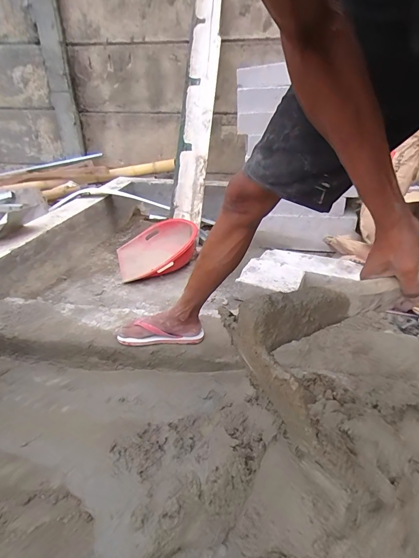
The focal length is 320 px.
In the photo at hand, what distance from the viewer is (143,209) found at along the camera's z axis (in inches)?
86.24

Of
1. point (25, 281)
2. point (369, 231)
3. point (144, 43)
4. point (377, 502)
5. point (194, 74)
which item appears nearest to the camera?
point (377, 502)

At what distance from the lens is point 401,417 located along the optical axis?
742mm

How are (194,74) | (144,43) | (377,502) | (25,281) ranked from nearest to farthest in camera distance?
1. (377,502)
2. (25,281)
3. (194,74)
4. (144,43)

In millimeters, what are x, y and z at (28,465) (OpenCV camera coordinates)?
(-399, 412, 706)

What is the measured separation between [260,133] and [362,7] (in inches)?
46.62

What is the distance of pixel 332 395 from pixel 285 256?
31.61 inches

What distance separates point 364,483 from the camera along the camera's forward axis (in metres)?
0.555

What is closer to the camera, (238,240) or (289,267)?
(238,240)

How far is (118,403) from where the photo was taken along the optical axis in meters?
0.843

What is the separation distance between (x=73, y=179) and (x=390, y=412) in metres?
2.194

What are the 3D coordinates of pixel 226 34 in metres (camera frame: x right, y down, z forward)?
(0.103, -1.418, 1.941)

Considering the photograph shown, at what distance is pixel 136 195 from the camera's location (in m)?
2.073

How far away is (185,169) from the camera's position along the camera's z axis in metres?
1.782

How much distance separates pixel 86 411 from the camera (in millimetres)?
827

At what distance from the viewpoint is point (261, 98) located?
58.63 inches

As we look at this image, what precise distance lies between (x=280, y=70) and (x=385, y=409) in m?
1.565

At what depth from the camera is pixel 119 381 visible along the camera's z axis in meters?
0.896

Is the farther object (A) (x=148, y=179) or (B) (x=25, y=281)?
(A) (x=148, y=179)

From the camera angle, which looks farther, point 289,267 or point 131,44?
point 131,44

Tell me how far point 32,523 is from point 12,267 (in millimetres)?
832

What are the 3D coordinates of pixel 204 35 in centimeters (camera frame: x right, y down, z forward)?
(-2.6, -133.9, 184.2)

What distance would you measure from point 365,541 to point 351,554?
0.103 feet
